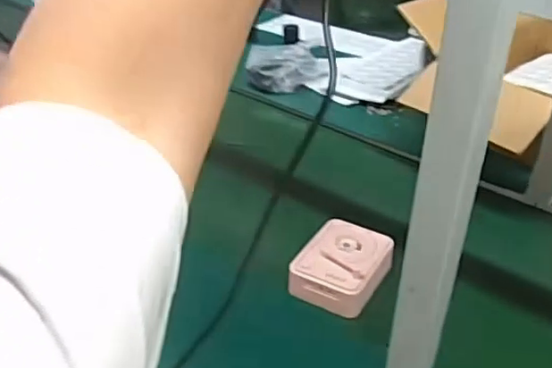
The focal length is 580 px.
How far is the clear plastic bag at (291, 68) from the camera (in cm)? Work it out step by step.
Edge pixels: (246, 71), (327, 65)
True span ~ 16.4 cm
Apparent span = sqrt((327 - 246)**2 + (71 - 65)**2) = 81 px
Distance = focal length * true span / apparent span = 580 * 16.4 / 81 = 117.4 cm
